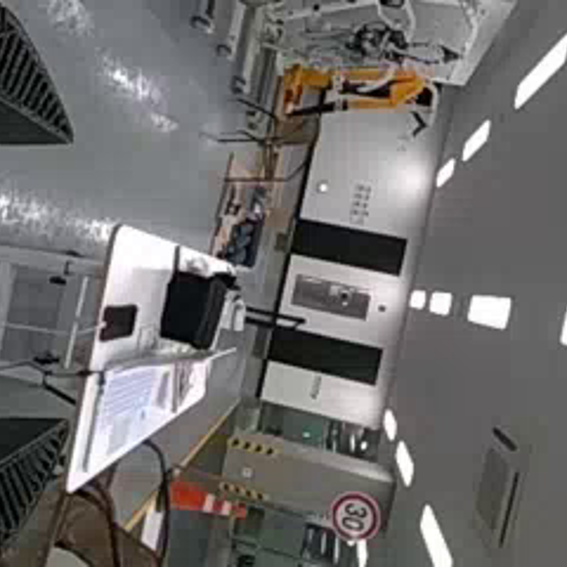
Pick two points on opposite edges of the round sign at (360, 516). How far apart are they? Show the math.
Actual size ≈ 42.2 cm
Edge pixels: (331, 516), (379, 516)
Apparent size = 379 − 331 = 48 px
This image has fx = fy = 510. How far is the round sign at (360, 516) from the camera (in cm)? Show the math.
Distance from the camera = focal length × actual size / apparent size = 510 × 42.2 / 48 = 448.4 cm
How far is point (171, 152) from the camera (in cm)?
318.9
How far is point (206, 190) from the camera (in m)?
4.055
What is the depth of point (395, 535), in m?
6.718
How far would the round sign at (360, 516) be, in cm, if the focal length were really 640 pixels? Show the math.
Distance from the camera = focal length × actual size / apparent size = 640 × 42.2 / 48 = 562.7 cm
